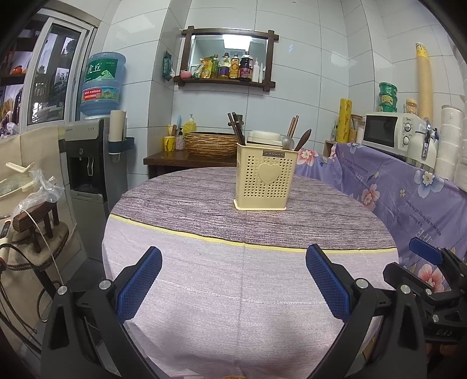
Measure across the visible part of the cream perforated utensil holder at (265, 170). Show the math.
Actual size ≈ 13.7 cm
Edge pixels: (236, 176), (292, 179)
Size in the image = √((292 − 236)² + (179 − 176)²) = 56 px
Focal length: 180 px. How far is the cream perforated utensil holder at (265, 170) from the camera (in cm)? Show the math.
Distance from the camera = focal length × actual size ÷ size in the image = 180 × 13.7 ÷ 56 = 44.0 cm
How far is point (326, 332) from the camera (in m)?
0.144
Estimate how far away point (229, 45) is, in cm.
106.3
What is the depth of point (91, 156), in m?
0.715
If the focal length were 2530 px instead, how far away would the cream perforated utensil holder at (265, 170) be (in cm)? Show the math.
Distance from the camera = focal length × actual size ÷ size in the image = 2530 × 13.7 ÷ 56 = 618.9 cm
